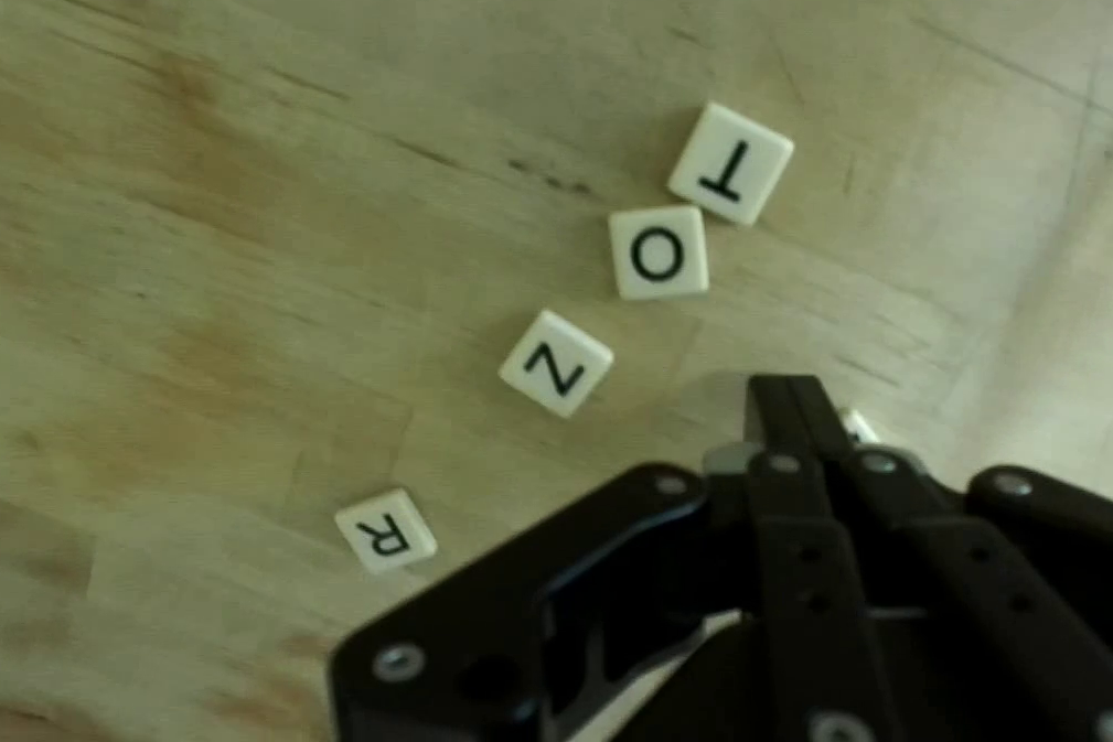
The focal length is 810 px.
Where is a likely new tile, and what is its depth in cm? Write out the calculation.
Position in the image: (738, 153)
Edge pixels: (708, 210), (753, 121)
Apparent span = sqrt((753 - 708)**2 + (210 - 121)**2) = 100 px
True span ~ 1.9 cm
Depth = focal length * true span / apparent span = 810 * 1.9 / 100 = 15.4 cm
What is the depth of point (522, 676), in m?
0.086
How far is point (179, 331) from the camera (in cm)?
18.2
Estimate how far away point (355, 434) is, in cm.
19.0
